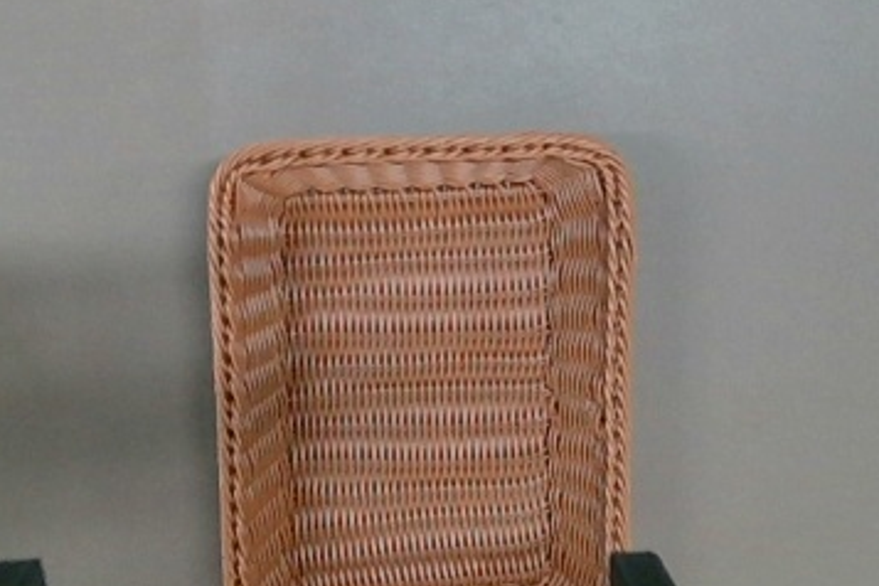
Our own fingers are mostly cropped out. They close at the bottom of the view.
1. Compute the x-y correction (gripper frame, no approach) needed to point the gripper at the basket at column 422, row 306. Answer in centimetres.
3.4 to the right; 4.4 down
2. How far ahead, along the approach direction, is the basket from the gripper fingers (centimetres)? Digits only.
44.3
